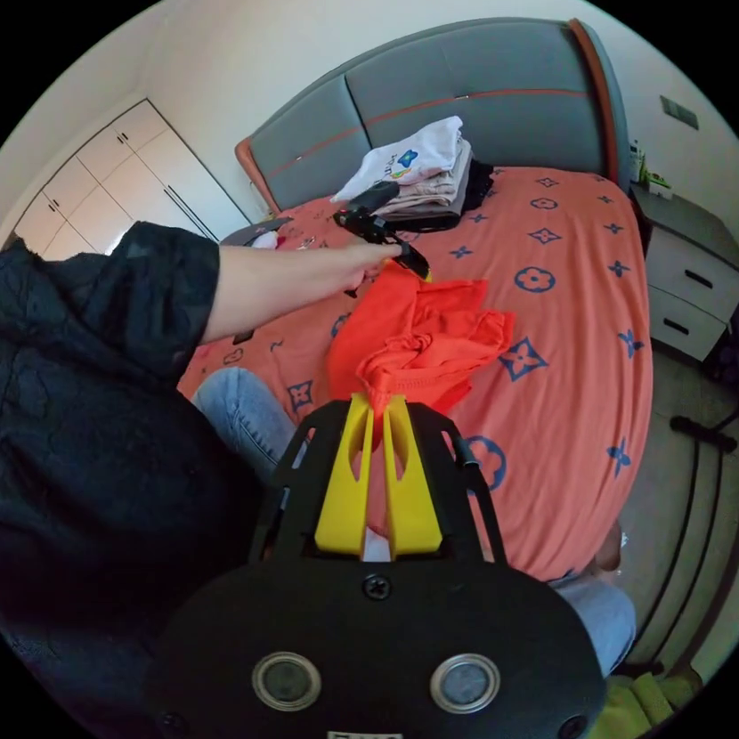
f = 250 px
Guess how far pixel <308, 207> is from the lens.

118.0 cm

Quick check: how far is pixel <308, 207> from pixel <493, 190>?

98.5 cm

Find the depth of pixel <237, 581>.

3.8 cm

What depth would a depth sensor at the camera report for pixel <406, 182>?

48.5 cm

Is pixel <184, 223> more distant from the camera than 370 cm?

no

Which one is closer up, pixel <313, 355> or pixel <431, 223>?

pixel <313, 355>

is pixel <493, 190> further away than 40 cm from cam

yes

